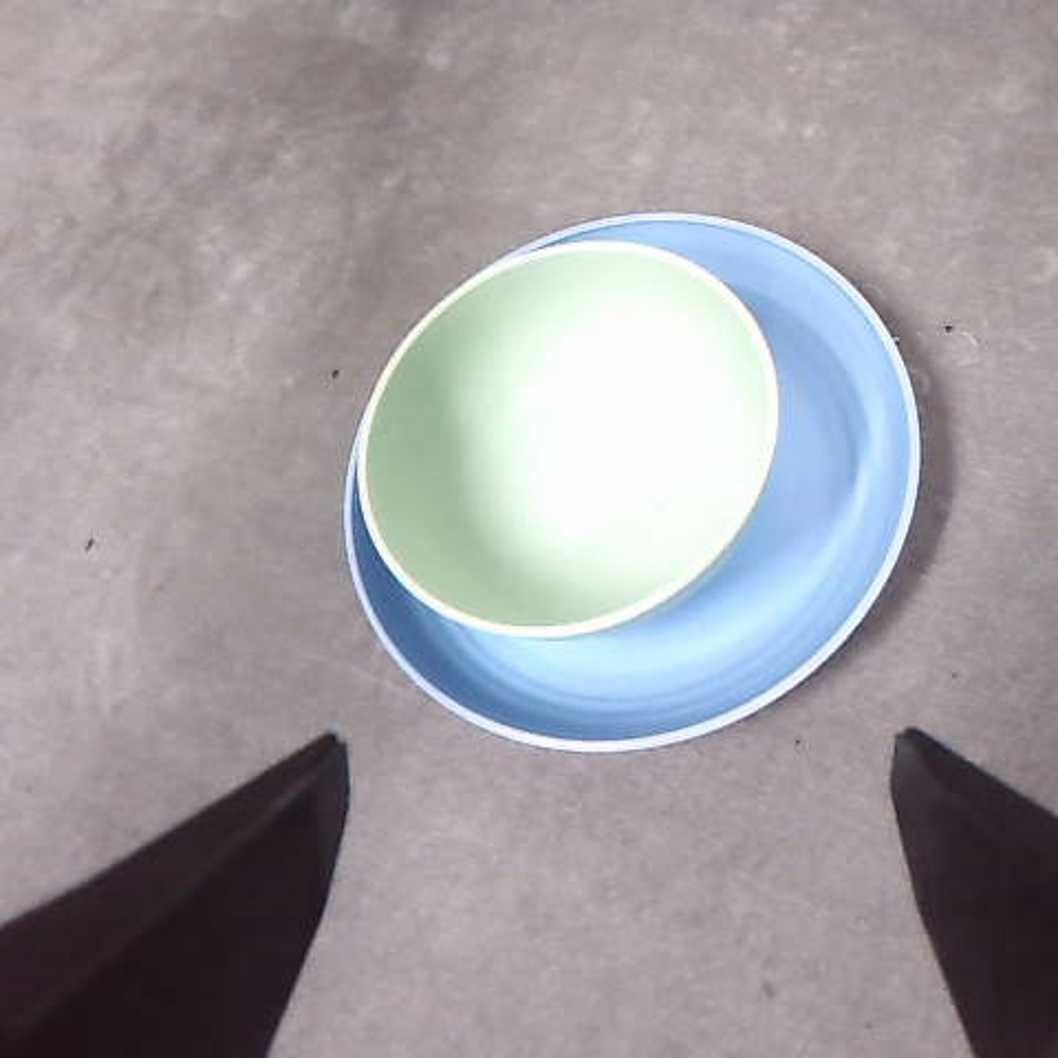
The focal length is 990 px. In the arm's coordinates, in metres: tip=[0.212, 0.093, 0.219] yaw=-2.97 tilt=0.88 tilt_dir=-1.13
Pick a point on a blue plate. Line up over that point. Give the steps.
Blue plate: pixel (699, 662)
Where the gripper would land: (814, 920)
Offset right in the picture ≈ -0.030 m
Offset up in the picture ≈ 0.078 m
Picture right, in the arm's axes = (cos(yaw), sin(yaw)) = (cos(-2.97), sin(-2.97)) = (-0.985, -0.171)
Picture up, in the arm's axes = (-sin(yaw), cos(yaw)) = (0.171, -0.985)
Move = offset right · picture right + offset up · picture up = -0.030 · (-0.985, -0.171) + 0.078 · (0.171, -0.985) = (0.043, -0.072) m
Target = tip + move = (0.212, 0.093) + (0.043, -0.072) = (0.255, 0.021) m
Length of the move = √(0.043² + (-0.072)²) = 0.084 m
Lined up to begin with (within 0.02 m)? 0.084 ≥ 0.02, so no
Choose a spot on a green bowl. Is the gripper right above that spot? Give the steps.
Green bowl: pixel (567, 441)
Where the gripper would land: (814, 920)
Offset right in the picture ≈ -0.078 m
Offset up in the picture ≈ 0.168 m
Picture right, in the arm's axes = (cos(yaw), sin(yaw)) = (cos(-2.97), sin(-2.97)) = (-0.985, -0.171)
Picture up, in the arm's axes = (-sin(yaw), cos(yaw)) = (0.171, -0.985)
Move = offset right · picture right + offset up · picture up = -0.078 · (-0.985, -0.171) + 0.168 · (0.171, -0.985) = (0.106, -0.152) m
Target = tip + move = (0.212, 0.093) + (0.106, -0.152) = (0.318, -0.059) m
Length of the move = √(0.106² + (-0.152)²) = 0.185 m
Lined up (within 0.02 m)? 0.185 ≥ 0.02, so no
